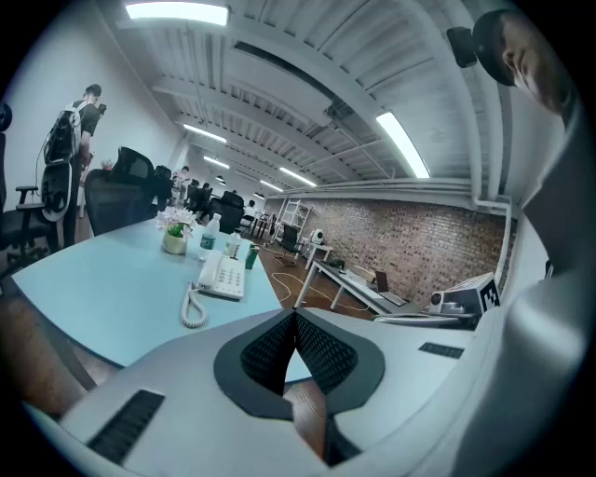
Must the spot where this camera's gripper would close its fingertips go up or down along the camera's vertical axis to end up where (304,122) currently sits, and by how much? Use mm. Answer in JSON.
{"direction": "up", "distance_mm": 1788}

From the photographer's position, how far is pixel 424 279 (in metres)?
1.817

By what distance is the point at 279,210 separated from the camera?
18.185ft

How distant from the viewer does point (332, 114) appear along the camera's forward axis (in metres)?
1.604

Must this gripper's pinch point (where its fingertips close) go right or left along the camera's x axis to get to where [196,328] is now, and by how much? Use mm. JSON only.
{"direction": "left", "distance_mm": 250}

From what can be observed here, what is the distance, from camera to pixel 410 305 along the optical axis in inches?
44.70

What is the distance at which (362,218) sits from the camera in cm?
328.5

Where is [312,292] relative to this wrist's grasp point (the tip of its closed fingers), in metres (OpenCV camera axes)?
(0.265, 0.960, 2.367)

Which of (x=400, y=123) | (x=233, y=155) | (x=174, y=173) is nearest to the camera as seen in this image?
(x=400, y=123)

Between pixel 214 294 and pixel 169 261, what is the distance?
25.1cm

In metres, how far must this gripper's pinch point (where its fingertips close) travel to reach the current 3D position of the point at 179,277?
0.514

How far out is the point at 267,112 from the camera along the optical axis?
7.039 ft

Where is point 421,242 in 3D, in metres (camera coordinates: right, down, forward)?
(2.177, 0.099, 2.005)

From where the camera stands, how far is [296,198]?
5550 mm

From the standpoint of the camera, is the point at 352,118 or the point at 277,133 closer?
the point at 352,118

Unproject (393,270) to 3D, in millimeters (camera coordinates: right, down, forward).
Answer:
(1822, 639, 2336)

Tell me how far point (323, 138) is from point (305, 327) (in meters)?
3.236

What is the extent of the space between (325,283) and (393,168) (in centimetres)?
287.8

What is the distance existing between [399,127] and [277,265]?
3.216m

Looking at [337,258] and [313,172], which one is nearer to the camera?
[337,258]

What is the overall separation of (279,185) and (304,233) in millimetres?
2112

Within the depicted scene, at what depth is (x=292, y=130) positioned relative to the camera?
2435 mm

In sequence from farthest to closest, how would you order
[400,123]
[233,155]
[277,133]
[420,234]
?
[233,155] → [277,133] → [420,234] → [400,123]

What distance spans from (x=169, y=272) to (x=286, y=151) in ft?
13.348

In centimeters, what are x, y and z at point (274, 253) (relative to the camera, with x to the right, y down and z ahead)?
(-67.7, 48.9, 402.9)

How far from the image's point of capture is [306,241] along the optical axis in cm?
381.9

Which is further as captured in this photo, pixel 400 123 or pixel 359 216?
pixel 359 216
